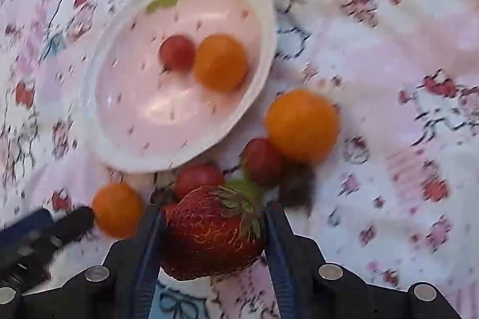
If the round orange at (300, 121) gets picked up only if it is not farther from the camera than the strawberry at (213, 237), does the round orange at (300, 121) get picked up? No.
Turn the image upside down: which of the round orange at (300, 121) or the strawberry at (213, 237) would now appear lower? The round orange.
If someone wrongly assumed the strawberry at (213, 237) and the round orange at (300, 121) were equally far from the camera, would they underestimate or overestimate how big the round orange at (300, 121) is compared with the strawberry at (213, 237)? Underestimate.
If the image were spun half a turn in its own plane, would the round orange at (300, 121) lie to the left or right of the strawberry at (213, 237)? Left.
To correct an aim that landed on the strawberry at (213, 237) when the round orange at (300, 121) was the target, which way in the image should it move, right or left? Right.
